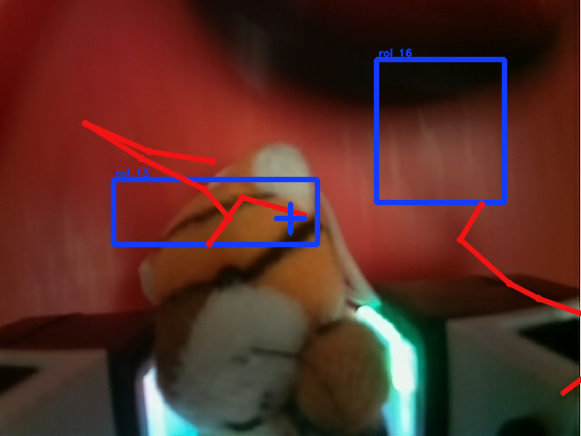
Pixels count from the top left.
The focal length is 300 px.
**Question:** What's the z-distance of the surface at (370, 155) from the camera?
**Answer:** 3.2 inches

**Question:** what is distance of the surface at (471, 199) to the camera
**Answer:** 3.2 inches

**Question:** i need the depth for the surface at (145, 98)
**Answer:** 3.1 inches

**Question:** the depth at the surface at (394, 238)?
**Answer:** 3.2 inches

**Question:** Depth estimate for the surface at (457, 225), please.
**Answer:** 3.2 inches

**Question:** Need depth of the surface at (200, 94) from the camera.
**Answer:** 3.1 inches

